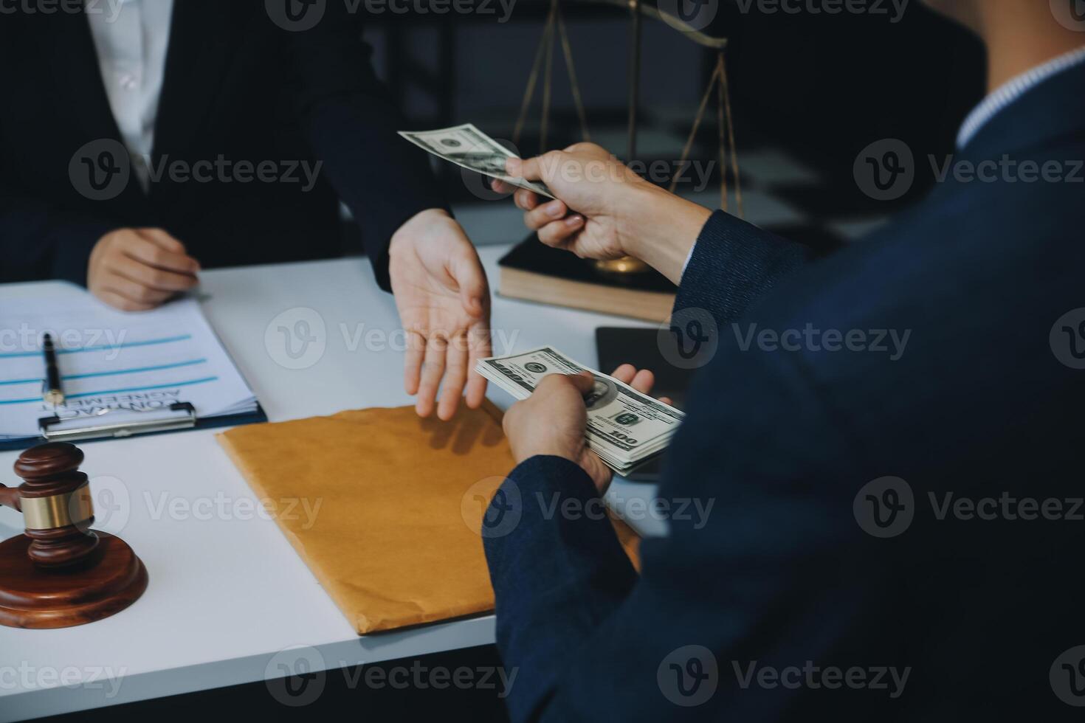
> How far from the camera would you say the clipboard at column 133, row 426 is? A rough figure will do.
Estimated at 1.2 meters.
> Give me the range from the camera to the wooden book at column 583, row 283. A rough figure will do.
About 1.5 meters from the camera.
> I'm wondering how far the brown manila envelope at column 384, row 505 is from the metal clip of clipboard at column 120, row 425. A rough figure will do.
Roughly 0.2 meters.
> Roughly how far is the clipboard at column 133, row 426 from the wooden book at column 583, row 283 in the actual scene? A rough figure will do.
About 0.5 meters, straight-line.
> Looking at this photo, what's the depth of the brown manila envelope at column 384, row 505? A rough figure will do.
Roughly 1.1 meters from the viewpoint.
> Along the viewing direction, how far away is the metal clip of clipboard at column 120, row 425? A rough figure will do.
1.2 meters from the camera.
